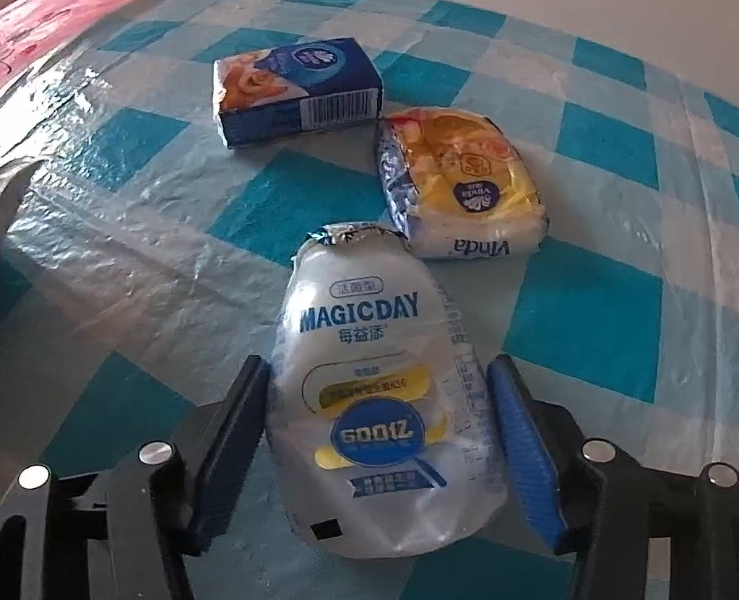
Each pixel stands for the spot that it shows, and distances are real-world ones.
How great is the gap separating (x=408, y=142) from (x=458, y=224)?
0.045 m

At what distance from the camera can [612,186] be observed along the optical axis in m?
0.178

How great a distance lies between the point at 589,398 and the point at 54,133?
29.4cm

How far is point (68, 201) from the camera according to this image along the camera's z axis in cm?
17.0

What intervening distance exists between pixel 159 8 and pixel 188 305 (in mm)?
331

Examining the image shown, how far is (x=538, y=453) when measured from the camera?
80 mm

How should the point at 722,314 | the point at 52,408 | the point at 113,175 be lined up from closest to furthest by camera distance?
the point at 52,408
the point at 722,314
the point at 113,175

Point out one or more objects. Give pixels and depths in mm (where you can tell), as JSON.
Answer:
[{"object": "flattened clear MAGICDAY bottle", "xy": [382, 410]}, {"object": "yellow Vinda tissue pack", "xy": [459, 193], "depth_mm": 156}, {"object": "blue tissue pack", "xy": [297, 89], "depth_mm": 172}]

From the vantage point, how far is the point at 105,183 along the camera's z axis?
17.5 centimetres

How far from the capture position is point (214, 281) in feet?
0.483

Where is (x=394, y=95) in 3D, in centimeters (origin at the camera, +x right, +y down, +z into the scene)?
(1.3, -10.5, 21.2)

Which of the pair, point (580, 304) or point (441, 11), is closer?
point (580, 304)

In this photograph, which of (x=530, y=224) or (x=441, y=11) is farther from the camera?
(x=441, y=11)

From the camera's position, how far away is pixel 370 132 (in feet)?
0.632

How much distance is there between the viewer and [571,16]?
990 mm

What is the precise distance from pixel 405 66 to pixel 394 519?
0.754 feet

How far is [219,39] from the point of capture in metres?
0.255

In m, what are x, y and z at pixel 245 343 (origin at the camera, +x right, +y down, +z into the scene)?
(-0.039, 0.014, 0.135)
